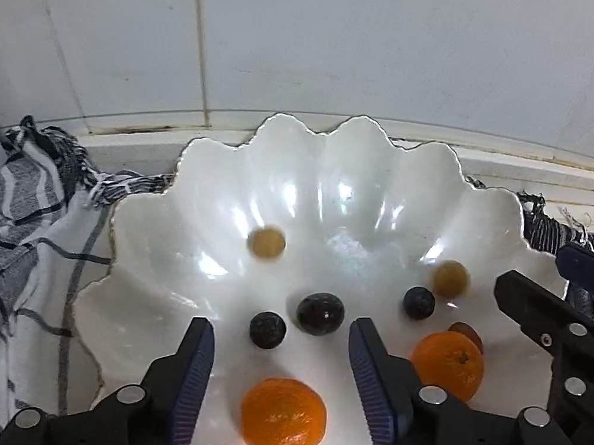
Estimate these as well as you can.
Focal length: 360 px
How far is the dark round fruit near <319, 311> located from the white scalloped bowl near <368, 212>? Reply in plain English.
The straight-line distance between the dark round fruit near <319, 311> and the white scalloped bowl near <368, 212> is 0.095 m.
the dark round fruit near <319, 311>, width
Reply in plain English.
The dark round fruit near <319, 311> measures 0.028 m across.
Which has the larger depth value, the white scalloped bowl near <368, 212> or the dark round fruit near <319, 311>? Reply in plain English.
Checking the white scalloped bowl near <368, 212> against the dark round fruit near <319, 311>, the farther from the camera turns out to be the white scalloped bowl.
